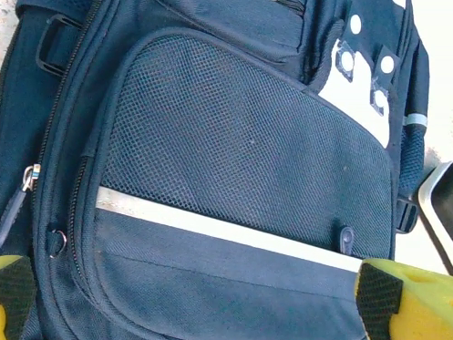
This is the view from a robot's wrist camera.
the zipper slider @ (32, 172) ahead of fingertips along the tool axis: 7.5 centimeters
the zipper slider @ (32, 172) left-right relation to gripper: left
